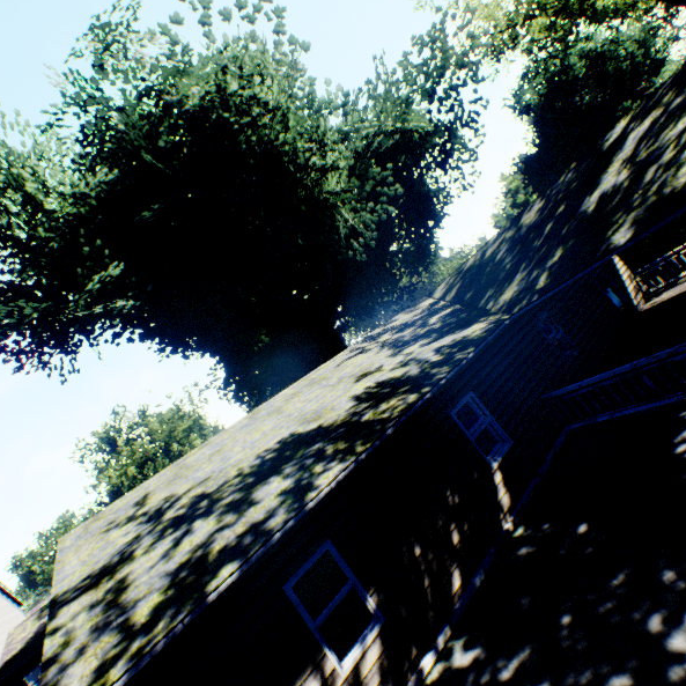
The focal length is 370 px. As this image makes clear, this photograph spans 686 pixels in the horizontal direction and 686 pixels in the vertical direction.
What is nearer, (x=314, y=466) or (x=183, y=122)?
(x=314, y=466)

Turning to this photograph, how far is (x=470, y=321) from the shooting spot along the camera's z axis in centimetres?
1019

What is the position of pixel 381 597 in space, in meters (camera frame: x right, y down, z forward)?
(0.66, 4.38, 6.32)

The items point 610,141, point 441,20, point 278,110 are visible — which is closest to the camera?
point 610,141

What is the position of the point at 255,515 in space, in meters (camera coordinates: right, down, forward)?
(-1.32, 2.61, 5.54)

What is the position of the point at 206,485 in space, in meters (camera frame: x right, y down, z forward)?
(-2.84, 2.98, 7.64)

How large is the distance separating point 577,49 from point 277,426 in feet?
294

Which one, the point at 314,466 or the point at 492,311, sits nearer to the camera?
the point at 314,466

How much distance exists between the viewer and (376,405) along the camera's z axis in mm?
7483

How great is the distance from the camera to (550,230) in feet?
33.0

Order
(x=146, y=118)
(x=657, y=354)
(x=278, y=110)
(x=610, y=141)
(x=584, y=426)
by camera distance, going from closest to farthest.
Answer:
(x=657, y=354) < (x=584, y=426) < (x=610, y=141) < (x=278, y=110) < (x=146, y=118)

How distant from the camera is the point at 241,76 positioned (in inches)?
560

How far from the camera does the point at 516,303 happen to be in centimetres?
912

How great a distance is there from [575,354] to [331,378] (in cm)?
772

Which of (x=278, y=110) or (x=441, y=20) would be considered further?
(x=441, y=20)

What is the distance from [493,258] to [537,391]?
16.0 ft

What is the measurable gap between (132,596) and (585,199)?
1214 centimetres

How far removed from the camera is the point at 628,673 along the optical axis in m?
4.24

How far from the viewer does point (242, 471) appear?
24.5 ft

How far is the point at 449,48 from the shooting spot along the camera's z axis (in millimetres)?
17404

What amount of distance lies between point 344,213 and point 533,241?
820 cm

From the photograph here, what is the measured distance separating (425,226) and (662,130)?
15.3 meters

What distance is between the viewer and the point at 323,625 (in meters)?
9.51
